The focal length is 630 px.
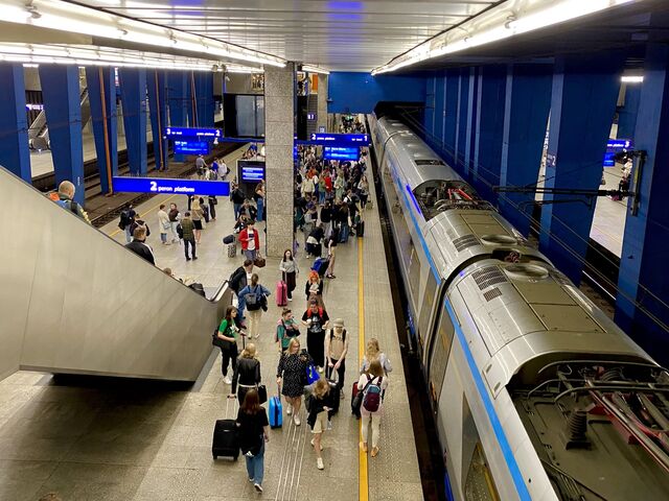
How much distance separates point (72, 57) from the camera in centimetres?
1230

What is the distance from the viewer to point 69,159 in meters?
19.2

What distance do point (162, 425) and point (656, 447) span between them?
19.3 feet

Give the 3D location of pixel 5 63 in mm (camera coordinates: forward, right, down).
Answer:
(14586, -7638, -4360)

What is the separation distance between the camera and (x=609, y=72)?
998 cm

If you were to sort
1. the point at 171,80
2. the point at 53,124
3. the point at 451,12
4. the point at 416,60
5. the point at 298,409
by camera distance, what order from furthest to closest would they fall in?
1. the point at 171,80
2. the point at 53,124
3. the point at 416,60
4. the point at 298,409
5. the point at 451,12

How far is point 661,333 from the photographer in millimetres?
8172

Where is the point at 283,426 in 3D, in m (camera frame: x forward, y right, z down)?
(7.86, -0.64, 2.21)

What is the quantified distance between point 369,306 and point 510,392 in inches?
308

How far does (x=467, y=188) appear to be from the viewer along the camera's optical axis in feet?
36.8

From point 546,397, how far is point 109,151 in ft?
72.7

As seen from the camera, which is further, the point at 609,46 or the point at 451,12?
the point at 609,46

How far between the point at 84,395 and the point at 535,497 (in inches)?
264

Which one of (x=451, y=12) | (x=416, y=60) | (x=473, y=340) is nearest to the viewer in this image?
(x=451, y=12)

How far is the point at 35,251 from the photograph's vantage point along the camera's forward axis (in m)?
4.45

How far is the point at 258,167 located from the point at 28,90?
30.1 meters

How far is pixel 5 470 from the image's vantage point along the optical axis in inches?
261

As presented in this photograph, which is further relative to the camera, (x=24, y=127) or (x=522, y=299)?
(x=24, y=127)

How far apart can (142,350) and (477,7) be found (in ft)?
16.8

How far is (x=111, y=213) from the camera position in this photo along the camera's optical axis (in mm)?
21672

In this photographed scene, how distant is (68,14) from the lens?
3.84m

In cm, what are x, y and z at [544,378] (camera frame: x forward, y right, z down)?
(479, 160, 98)
